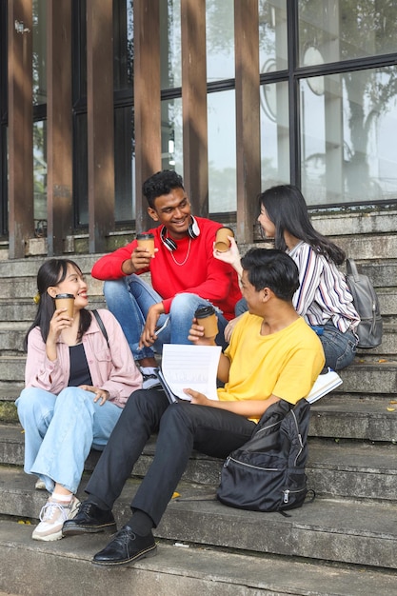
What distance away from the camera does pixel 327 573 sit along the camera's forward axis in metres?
3.55

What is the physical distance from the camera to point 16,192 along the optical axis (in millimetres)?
8461

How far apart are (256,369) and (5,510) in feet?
5.41

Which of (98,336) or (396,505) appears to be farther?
(98,336)

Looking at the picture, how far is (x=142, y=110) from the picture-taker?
7820 mm

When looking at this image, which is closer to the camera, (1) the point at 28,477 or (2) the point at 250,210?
(1) the point at 28,477

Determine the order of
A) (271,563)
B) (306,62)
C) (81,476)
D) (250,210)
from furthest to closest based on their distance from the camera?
(306,62), (250,210), (81,476), (271,563)

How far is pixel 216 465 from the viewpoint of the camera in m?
4.31

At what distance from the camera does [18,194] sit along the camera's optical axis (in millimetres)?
8477

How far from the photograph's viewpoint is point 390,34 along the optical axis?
853 cm

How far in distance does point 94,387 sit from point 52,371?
0.27 m

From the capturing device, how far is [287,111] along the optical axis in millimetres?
8969

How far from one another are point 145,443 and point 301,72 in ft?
19.0

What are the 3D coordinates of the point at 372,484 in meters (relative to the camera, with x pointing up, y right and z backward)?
(-0.88, 0.82, -3.96)

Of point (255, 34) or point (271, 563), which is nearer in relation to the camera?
point (271, 563)

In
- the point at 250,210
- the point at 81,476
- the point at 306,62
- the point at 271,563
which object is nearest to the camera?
the point at 271,563

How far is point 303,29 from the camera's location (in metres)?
8.88

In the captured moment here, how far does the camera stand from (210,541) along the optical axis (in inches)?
154

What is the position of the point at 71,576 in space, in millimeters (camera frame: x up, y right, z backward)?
(-1295, -589, -3896)

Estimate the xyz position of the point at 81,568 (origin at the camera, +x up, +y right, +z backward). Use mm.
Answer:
(-1249, -540, -3863)

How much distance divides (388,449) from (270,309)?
96cm

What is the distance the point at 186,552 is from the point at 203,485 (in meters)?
0.53

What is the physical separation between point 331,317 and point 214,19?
5708 millimetres
